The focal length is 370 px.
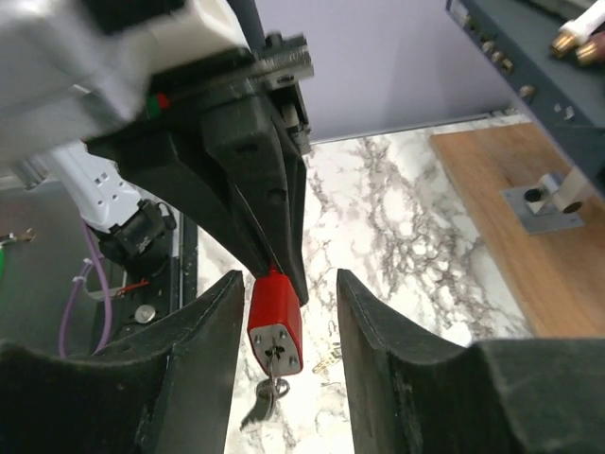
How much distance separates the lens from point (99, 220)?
18.19 inches

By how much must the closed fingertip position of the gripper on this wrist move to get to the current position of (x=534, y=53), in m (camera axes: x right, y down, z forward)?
(0.237, -0.196, 0.220)

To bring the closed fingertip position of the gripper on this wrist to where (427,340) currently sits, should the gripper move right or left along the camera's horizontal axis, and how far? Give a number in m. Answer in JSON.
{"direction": "right", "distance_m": 0.031}

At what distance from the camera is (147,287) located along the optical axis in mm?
579

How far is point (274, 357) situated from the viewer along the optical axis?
159mm

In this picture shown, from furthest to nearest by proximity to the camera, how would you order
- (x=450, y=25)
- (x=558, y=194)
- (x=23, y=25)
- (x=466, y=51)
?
(x=466, y=51), (x=450, y=25), (x=558, y=194), (x=23, y=25)

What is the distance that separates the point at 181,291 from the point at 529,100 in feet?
1.72

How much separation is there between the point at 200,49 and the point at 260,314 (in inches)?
4.03

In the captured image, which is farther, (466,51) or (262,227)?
(466,51)

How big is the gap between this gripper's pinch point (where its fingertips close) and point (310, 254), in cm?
45.9

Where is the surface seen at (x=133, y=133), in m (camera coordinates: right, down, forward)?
(-0.055, -0.030, 0.118)

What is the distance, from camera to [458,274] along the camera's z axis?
57.1cm

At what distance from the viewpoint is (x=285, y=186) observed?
146mm

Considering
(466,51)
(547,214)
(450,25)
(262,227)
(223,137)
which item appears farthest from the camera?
(466,51)

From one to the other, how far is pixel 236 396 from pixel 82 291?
30.6 cm

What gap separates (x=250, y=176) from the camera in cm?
13.6

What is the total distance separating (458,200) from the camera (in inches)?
25.98

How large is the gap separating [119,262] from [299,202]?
422 millimetres

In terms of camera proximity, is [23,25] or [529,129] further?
[529,129]

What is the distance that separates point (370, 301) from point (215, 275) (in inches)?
20.33

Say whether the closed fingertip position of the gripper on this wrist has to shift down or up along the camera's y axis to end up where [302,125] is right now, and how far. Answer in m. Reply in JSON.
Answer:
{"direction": "up", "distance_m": 0.067}

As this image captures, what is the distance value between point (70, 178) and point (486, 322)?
569 mm

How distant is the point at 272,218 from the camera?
6.19 inches

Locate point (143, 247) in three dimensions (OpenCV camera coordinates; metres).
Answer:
(-0.227, 0.026, 0.520)

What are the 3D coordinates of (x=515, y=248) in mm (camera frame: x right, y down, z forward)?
(332, 30, 580)

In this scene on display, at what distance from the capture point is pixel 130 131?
0.12m

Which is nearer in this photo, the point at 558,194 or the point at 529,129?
the point at 558,194
